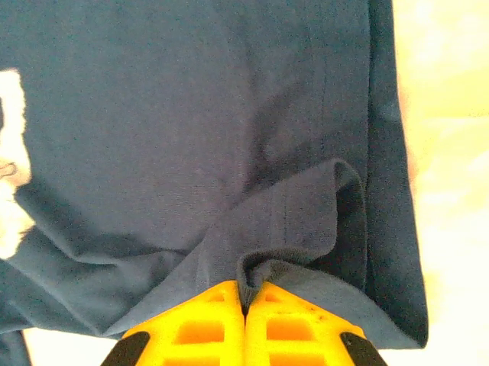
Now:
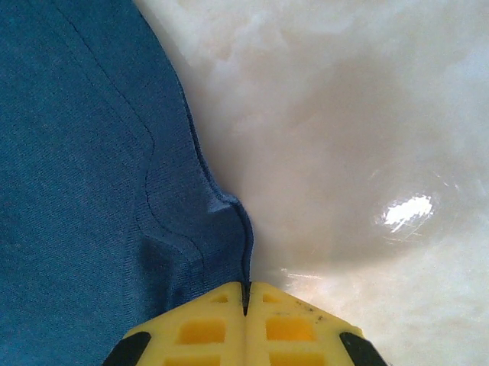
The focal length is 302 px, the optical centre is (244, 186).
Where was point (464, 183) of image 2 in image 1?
out of view
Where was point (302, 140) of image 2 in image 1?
out of view
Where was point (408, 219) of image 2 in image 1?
out of view
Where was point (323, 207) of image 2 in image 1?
out of view
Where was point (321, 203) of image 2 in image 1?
out of view
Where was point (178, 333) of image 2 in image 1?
on the gripper
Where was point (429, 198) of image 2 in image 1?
out of view
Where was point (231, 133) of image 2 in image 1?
out of view
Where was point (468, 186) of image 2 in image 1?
out of view
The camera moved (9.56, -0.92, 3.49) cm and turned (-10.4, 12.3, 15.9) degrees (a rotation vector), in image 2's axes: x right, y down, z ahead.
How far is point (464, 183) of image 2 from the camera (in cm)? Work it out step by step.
In image 1: out of view, so can't triangulate
Depth ≈ 8.2 cm
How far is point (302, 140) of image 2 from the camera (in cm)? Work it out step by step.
In image 1: out of view, so can't triangulate
Depth ≈ 8.7 cm
